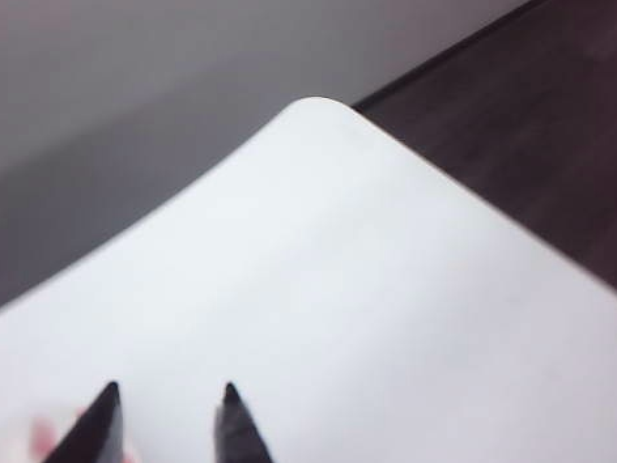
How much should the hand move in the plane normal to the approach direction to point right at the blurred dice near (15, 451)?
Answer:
0.14 m to the left / 0.28 m down
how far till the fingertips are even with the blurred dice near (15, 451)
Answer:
0.19 m
